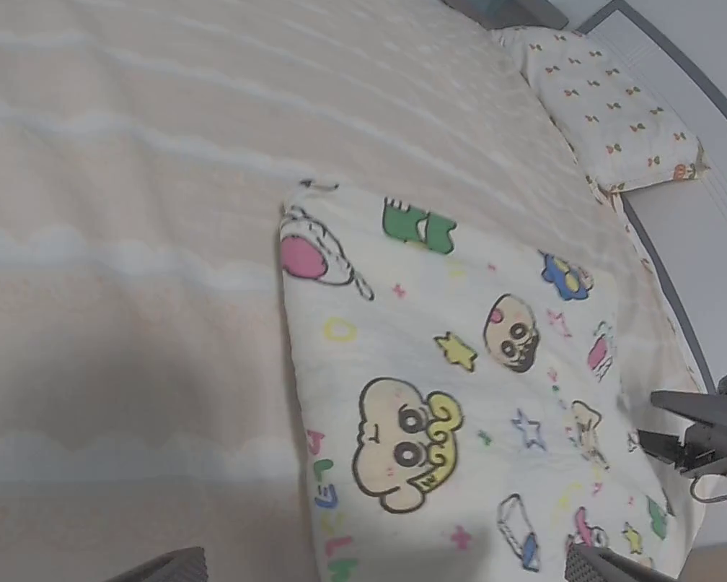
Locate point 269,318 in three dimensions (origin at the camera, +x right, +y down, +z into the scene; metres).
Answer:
(-0.039, 0.011, 0.154)

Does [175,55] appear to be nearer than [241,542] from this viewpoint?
No

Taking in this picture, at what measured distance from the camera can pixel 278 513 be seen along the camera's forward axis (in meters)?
0.11

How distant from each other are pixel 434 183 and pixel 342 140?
0.277ft

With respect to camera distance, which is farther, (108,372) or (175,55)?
(175,55)

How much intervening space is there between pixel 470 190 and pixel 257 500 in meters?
0.31

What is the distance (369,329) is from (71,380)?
110 mm

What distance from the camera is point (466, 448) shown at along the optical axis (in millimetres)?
125

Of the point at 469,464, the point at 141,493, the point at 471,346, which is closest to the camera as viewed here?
the point at 141,493

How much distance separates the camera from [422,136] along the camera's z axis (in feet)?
1.12

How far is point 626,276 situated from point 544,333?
50.3 centimetres

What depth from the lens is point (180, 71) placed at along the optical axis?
213 mm

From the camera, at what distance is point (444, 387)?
14.2 centimetres

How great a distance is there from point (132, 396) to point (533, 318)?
8.22 inches

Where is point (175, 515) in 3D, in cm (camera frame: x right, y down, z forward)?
(-6.1, 6.8, 9.6)

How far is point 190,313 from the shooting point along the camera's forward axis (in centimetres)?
13.7

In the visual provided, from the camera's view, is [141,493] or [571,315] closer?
[141,493]

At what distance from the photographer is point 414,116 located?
35.6 centimetres

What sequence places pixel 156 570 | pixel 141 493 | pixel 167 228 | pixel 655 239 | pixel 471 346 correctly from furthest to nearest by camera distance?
pixel 655 239 > pixel 471 346 > pixel 167 228 > pixel 141 493 > pixel 156 570

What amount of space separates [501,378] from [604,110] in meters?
1.04

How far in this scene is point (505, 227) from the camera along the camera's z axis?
342mm

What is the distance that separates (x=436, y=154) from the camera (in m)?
0.34

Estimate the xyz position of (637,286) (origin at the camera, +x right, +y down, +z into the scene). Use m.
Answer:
(0.531, -0.030, 0.628)
